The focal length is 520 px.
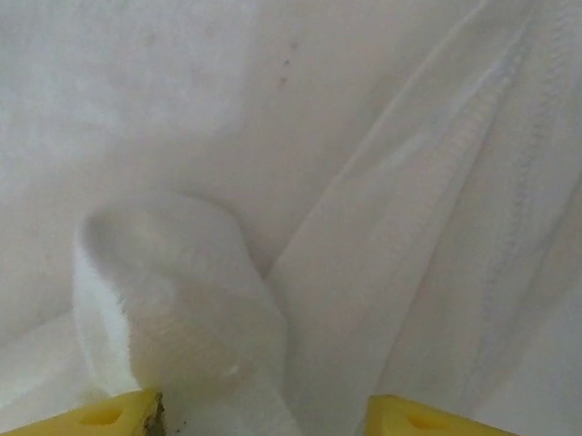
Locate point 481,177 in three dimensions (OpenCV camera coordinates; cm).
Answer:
(4.1, -0.9, 11.3)

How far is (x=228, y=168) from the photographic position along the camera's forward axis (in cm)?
10.8

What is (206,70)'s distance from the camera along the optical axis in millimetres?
103

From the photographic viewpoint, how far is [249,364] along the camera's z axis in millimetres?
97

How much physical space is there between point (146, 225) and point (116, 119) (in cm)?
2.3

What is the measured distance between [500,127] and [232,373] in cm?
7.5

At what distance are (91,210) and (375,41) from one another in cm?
6.8

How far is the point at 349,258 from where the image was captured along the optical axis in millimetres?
114

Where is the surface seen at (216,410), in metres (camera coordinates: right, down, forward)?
(-0.014, 0.036, 0.095)

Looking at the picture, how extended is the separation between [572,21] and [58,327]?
12.6 centimetres

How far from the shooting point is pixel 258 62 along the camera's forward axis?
0.341ft

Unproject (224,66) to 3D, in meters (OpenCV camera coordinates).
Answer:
(-0.013, -0.030, 0.104)

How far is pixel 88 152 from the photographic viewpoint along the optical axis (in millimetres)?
105

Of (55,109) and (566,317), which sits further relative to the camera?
(566,317)

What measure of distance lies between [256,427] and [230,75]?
6.9 centimetres

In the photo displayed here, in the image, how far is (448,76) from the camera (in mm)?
108

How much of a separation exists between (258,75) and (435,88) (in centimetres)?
3.6

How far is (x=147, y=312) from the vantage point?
89 mm

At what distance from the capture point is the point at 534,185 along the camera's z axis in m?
0.115
